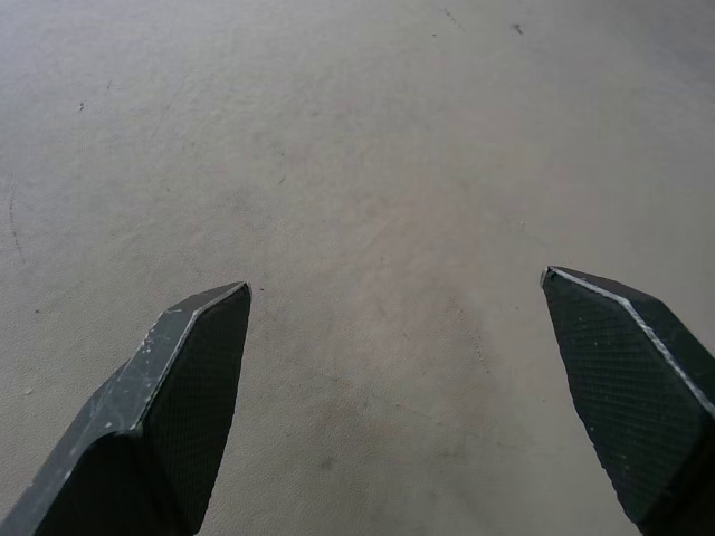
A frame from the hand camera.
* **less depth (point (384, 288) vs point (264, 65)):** point (384, 288)
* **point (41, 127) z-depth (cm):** 13.5
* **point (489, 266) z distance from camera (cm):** 14.6
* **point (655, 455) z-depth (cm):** 6.4
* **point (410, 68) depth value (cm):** 18.8
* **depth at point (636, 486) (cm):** 6.7
